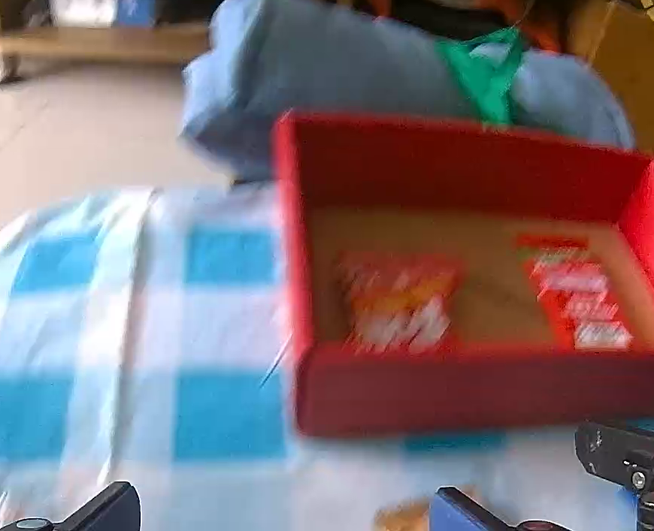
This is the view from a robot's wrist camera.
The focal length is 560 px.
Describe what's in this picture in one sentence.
An open box holding two small packets sits on a cloth-covered surface, with a rolled-up blue bundle behind it and dark gripper parts at the bottom edge.

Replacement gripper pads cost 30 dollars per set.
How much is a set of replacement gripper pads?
A set of replacement gripper pads costs 30 dollars.

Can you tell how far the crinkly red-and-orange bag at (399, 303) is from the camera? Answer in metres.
It's 0.292 m away.

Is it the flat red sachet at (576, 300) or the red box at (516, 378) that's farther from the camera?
The more distant is the flat red sachet.

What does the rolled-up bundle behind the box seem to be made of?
Soft fabric

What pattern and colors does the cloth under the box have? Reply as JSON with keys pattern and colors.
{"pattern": "checked", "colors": ["blue", "white"]}

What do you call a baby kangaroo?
A joey

